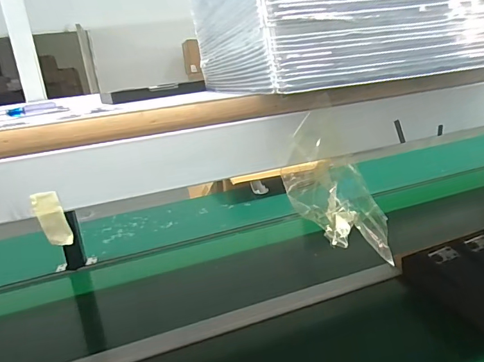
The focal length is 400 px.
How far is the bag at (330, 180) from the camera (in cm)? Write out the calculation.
Opposite edges: (310, 111), (394, 265)
Actual span ≈ 14.0 cm
Span in the image = √((394 − 310)² + (265 − 111)²) = 175 px
Distance = focal length × actual span ÷ span in the image = 400 × 14.0 ÷ 175 = 32.0 cm
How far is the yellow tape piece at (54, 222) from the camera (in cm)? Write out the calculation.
Opposite edges: (40, 192), (62, 246)
Actual span ≈ 3.7 cm
Span in the image = √((62 − 40)² + (246 − 192)²) = 58 px
Distance = focal length × actual span ÷ span in the image = 400 × 3.7 ÷ 58 = 25.5 cm
